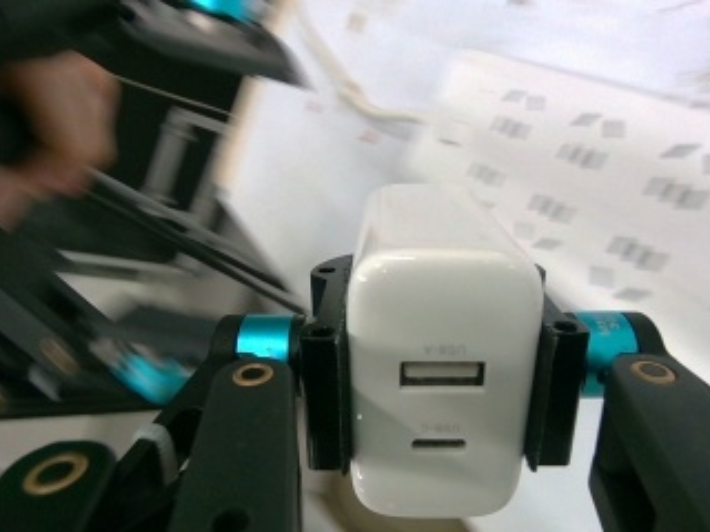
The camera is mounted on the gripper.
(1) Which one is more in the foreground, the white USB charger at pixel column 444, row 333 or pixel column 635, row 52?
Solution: the white USB charger at pixel column 444, row 333
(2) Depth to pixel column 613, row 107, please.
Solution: about 19 centimeters
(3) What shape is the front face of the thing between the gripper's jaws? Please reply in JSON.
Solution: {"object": "held item", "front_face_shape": "rectangle with rounded corners"}
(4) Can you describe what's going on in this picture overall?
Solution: A black gripper with bright blue metallic parts is holding a glossy white charger up close to the camera. Behind it is a pale surface with a white sheet or board marked with grey shapes. On the left, a blurry hand and more dark equipment can be seen.
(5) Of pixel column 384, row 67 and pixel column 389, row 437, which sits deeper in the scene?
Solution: pixel column 384, row 67
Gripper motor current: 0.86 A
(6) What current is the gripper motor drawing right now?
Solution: The gripper motor is drawing 0.86 A.
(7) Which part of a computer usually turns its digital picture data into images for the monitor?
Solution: The graphics processor (GPU).
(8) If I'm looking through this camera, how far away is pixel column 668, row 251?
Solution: about 17 centimeters
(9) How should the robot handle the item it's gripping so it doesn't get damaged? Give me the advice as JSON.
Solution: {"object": "charger", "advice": ["grip it firmly by the sides without squeezing too hard", "keep the ports clear of dirt and liquid", "avoid dropping it"]}
